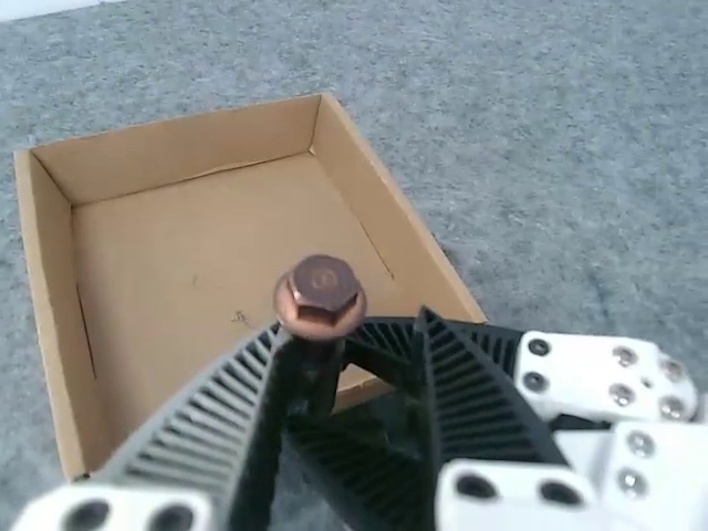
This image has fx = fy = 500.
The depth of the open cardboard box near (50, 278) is 18.3 cm.
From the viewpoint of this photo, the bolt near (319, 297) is 10.5 cm away.
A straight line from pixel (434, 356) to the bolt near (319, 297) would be 3.0 cm long.
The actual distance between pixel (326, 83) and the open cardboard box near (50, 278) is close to 19.6 cm.
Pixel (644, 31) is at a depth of 37.3 cm.
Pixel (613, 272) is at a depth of 25.1 cm.
